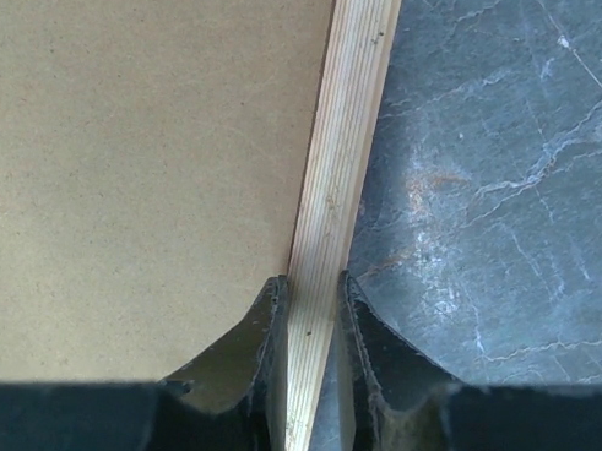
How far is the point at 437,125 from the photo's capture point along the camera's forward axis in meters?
0.15

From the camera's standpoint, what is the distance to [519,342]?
0.17 metres

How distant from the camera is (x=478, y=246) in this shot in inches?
6.33

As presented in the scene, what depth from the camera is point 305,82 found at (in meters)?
0.15

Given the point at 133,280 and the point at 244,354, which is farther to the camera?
the point at 133,280

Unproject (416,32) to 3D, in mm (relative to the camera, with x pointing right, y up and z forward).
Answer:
(32, 53, 145)

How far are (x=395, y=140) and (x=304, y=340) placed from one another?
0.07 m

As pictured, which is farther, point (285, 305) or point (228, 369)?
point (285, 305)

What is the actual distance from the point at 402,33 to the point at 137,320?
11.9 cm

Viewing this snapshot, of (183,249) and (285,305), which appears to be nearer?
(285,305)

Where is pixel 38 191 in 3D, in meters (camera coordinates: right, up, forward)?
(-0.078, 0.010, 0.161)

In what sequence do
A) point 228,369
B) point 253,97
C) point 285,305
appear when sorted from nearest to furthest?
point 228,369 → point 285,305 → point 253,97

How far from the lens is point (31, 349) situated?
0.18 m

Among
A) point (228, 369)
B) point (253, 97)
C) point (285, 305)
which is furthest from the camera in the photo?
point (253, 97)

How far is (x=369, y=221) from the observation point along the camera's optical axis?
16.1 cm

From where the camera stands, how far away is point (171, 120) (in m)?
0.15

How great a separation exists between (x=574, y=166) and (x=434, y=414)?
0.14 m

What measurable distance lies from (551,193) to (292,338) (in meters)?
0.09

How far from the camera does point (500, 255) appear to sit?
16.1cm

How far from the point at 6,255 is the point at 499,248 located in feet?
0.50

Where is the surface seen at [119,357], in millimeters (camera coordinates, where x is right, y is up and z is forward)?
(-60, -43, 176)

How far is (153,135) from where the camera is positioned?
0.506 feet

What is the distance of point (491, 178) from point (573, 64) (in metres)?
0.04
